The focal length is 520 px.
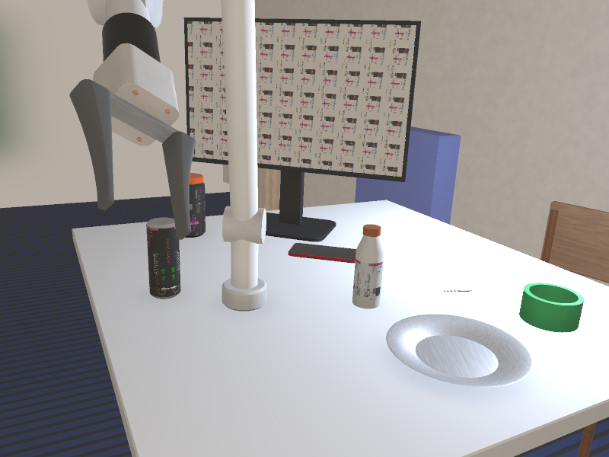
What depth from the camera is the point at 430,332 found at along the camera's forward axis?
80.9 centimetres

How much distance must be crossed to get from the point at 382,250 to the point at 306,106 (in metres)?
0.496

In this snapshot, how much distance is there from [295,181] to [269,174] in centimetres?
160.7

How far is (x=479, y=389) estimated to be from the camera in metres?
0.678

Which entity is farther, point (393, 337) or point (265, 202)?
point (265, 202)

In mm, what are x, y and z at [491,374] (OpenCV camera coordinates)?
(254, 198, 705)

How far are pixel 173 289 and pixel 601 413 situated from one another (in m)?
0.665

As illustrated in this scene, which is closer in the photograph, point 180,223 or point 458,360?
point 180,223

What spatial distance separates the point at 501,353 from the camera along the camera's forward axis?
75.5 centimetres

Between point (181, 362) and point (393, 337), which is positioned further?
point (393, 337)

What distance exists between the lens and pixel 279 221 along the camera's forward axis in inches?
52.81

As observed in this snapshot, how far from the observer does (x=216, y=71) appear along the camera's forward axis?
4.172ft

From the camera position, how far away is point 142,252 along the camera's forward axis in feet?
3.665

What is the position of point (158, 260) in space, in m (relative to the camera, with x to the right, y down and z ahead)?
(-0.246, 0.055, 0.875)

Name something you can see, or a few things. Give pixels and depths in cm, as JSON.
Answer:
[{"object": "can", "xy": [163, 258], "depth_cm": 87.5}, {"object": "monitor", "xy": [310, 103], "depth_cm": 122.5}, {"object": "phone", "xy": [323, 252], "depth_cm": 114.0}]

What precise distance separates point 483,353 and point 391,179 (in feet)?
1.801

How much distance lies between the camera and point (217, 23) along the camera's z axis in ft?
4.066

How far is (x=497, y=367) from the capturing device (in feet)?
2.375
